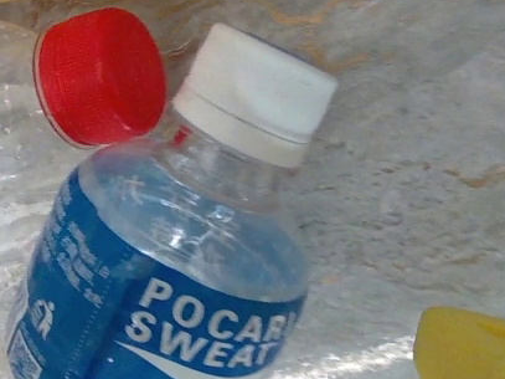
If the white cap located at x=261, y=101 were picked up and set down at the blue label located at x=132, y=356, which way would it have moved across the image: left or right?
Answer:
left
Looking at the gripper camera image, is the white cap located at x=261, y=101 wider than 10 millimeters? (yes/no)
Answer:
Yes.
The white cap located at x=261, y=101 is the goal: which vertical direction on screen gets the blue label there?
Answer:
up
